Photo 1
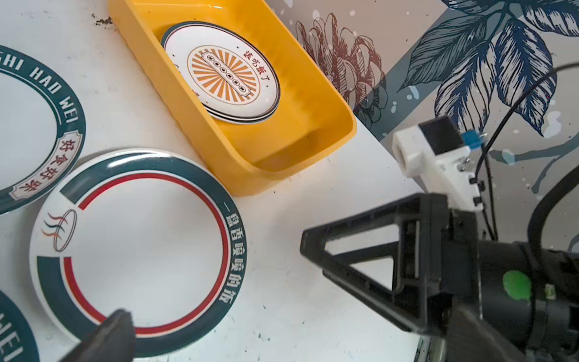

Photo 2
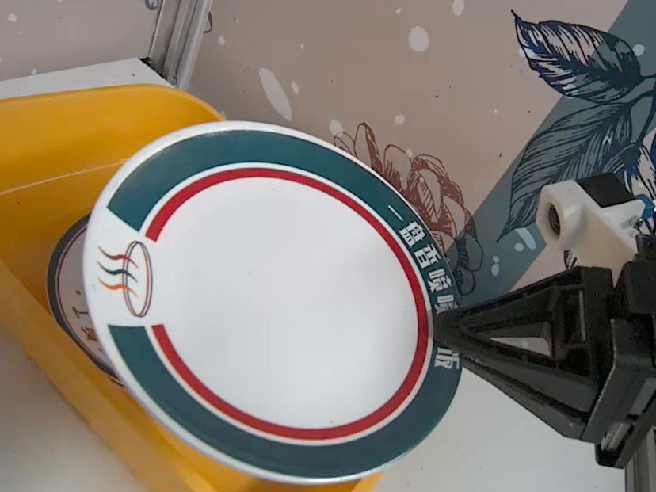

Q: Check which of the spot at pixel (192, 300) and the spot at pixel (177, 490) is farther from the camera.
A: The spot at pixel (177, 490).
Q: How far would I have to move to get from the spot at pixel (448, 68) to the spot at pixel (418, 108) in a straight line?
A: About 0.052 m.
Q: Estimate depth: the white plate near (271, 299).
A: About 0.261 m.
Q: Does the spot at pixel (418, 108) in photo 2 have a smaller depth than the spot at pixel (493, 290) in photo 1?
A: Nope.
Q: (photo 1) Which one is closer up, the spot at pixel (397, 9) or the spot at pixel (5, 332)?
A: The spot at pixel (5, 332).
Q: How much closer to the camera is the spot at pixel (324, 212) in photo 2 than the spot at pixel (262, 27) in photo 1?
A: 0.241 m.
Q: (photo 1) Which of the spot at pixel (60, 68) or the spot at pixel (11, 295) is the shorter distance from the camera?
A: The spot at pixel (11, 295).
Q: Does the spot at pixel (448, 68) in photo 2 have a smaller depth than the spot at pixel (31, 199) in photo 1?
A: Nope.
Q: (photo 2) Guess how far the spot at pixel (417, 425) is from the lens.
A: About 0.238 m.
